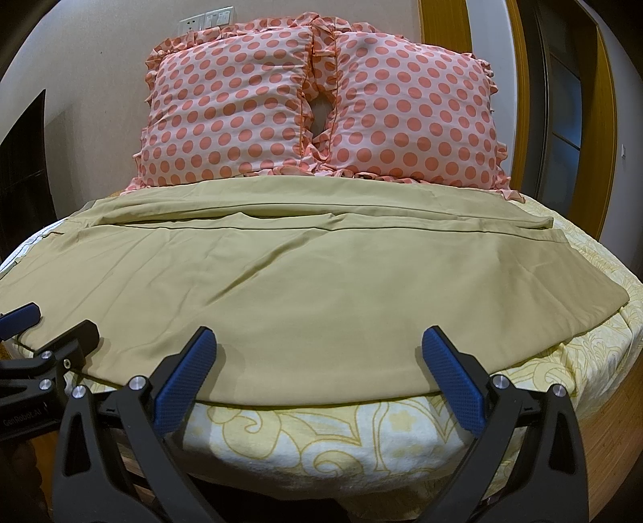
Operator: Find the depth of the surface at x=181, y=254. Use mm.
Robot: 192 mm.
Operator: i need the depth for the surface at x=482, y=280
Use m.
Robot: 0.152 m.
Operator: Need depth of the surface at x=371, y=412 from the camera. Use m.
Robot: 0.087 m.
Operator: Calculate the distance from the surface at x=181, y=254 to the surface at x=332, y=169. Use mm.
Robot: 382 mm.
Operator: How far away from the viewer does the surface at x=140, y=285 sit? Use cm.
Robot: 15.3 cm.
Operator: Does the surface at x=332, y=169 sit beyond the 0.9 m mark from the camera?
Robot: No.
